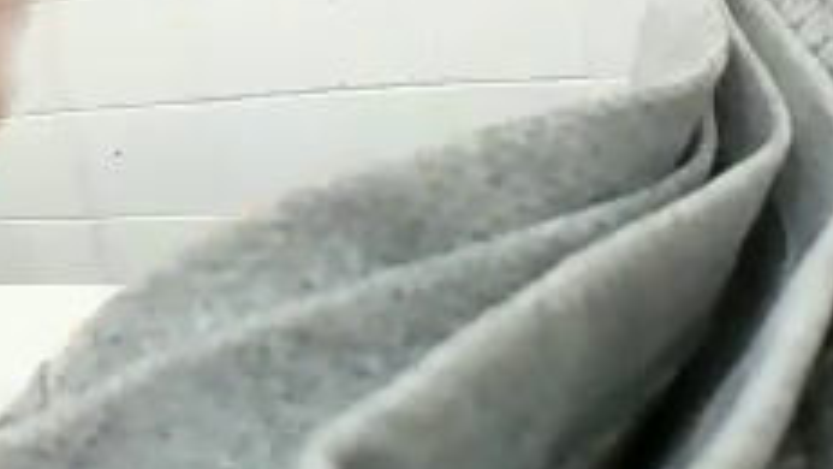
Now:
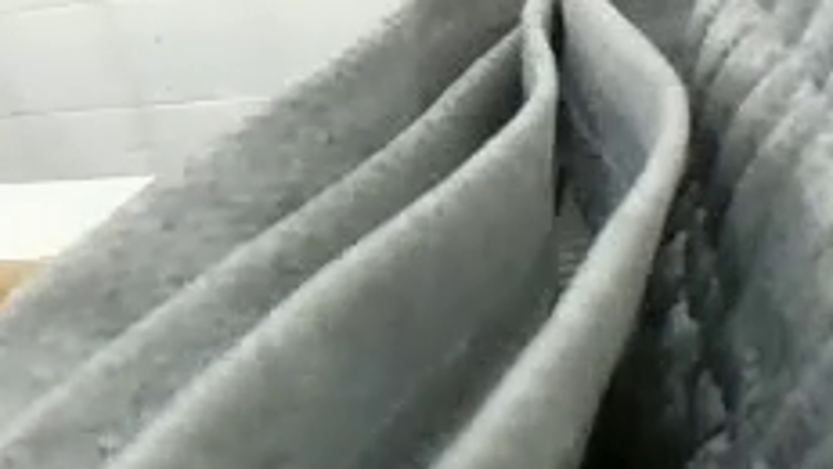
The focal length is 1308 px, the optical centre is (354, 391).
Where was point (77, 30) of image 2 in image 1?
[34, 141]
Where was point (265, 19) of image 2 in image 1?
[216, 140]
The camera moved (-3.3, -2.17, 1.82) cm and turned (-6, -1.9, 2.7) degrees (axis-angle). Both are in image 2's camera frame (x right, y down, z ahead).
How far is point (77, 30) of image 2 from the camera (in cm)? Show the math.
In image 1: (34, 141)
Lens distortion: too large to triangulate
Depth: about 198.0 cm
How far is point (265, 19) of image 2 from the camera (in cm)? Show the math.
In image 1: (216, 140)
Lens distortion: too large to triangulate
Depth: about 183.7 cm
